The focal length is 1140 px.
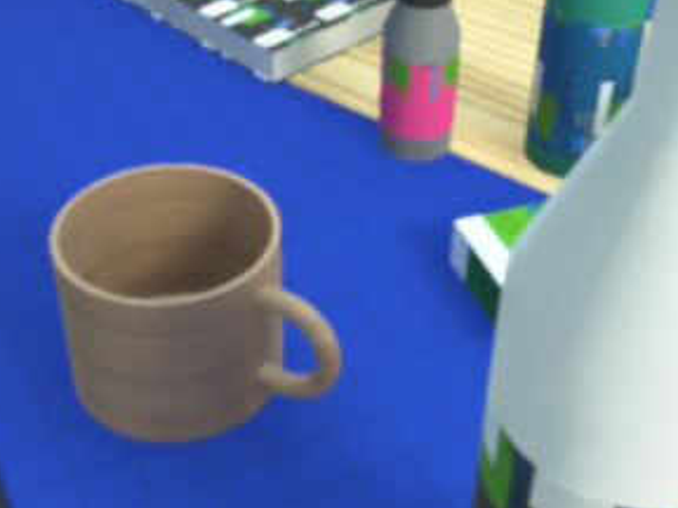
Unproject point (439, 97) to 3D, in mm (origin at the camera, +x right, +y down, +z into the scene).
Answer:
(54, -85, 613)

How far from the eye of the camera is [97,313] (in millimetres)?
440

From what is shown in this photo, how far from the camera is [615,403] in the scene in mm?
250

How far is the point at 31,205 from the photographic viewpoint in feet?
1.970

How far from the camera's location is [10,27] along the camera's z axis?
29.38 inches

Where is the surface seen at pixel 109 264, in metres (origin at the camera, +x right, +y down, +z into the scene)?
(-0.102, 0.005, 0.514)

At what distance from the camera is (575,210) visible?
0.252 meters

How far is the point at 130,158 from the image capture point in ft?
2.082

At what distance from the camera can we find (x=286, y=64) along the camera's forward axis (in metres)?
0.698

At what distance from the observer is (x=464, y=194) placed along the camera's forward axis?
0.615m

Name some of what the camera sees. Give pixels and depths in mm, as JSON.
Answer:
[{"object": "bottle", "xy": [589, 24], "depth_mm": 565}]
